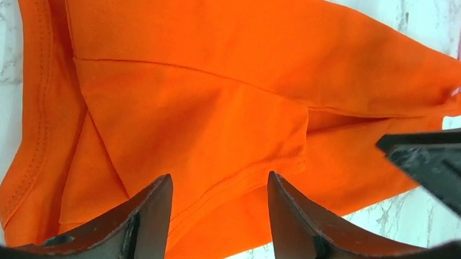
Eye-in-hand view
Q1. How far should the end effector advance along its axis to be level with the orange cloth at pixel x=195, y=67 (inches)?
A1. around 3.4 inches

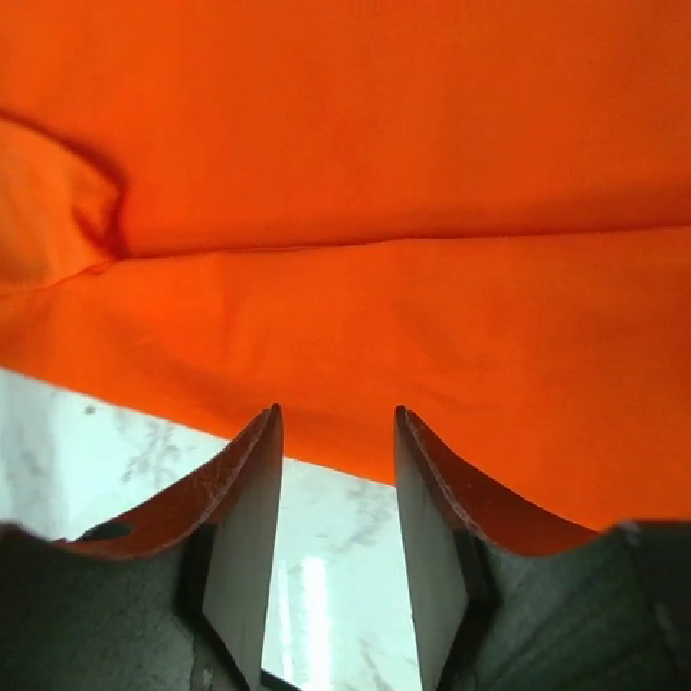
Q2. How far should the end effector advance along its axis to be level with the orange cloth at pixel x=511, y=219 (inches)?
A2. around 3.5 inches

